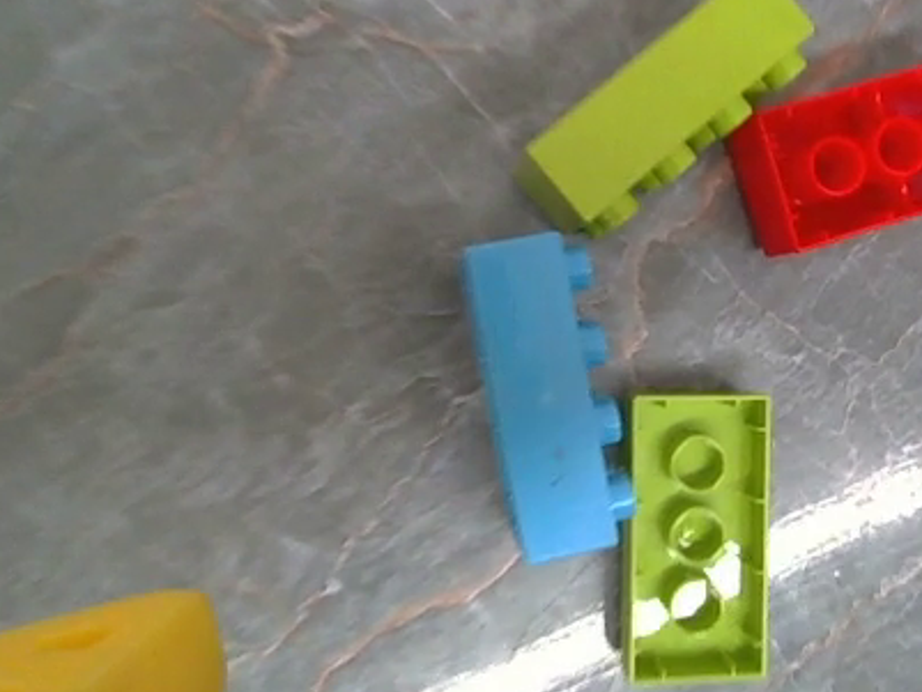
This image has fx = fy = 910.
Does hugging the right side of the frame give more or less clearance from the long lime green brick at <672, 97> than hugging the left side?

Less

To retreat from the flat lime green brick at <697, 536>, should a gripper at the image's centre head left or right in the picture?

Left

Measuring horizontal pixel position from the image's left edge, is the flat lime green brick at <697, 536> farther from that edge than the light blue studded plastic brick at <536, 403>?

Yes

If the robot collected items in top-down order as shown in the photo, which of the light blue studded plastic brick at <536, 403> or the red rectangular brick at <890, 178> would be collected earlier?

The red rectangular brick

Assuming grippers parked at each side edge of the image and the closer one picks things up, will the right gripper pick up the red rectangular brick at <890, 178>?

Yes

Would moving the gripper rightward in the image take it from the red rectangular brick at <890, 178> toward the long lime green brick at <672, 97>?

No

